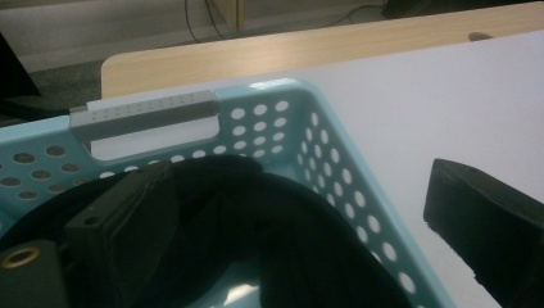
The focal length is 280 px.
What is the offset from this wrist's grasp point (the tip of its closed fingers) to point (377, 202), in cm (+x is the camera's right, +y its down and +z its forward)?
(4.3, 1.7, 2.6)

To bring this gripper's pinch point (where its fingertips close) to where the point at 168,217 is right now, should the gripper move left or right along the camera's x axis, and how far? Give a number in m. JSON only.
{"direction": "left", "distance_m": 0.043}

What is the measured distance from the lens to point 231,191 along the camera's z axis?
0.192 m

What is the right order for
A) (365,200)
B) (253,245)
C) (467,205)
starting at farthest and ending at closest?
(253,245) → (365,200) → (467,205)

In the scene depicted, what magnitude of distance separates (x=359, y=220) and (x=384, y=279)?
0.032 metres

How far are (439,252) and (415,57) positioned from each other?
25.3cm

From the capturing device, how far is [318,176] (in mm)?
196

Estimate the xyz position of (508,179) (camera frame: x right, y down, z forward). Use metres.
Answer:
(0.224, 0.023, 0.261)

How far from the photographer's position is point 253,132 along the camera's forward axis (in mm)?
200

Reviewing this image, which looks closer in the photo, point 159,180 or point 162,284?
point 159,180

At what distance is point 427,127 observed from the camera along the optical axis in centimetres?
28.9

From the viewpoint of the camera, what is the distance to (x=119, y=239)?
64 mm

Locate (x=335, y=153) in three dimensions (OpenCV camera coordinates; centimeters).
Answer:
(3.8, -0.1, 16.9)

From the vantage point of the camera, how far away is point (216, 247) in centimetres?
18.8

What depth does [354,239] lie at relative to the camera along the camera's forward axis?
0.522ft

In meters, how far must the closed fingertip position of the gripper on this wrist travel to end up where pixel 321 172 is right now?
0.081

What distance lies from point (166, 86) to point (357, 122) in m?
0.215

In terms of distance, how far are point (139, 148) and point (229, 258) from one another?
126 mm

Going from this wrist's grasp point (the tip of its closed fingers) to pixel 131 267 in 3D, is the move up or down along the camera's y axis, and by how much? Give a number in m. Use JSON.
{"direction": "down", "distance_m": 0.021}

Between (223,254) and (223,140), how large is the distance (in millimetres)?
78

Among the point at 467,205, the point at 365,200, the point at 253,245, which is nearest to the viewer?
the point at 467,205

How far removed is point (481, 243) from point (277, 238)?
126mm

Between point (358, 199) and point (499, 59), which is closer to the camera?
point (358, 199)

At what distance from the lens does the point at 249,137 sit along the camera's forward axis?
7.98 inches

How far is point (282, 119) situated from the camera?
0.199 m

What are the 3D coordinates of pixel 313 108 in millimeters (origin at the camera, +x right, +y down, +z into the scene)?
(27, -30, 181)

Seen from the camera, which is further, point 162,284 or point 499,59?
point 499,59
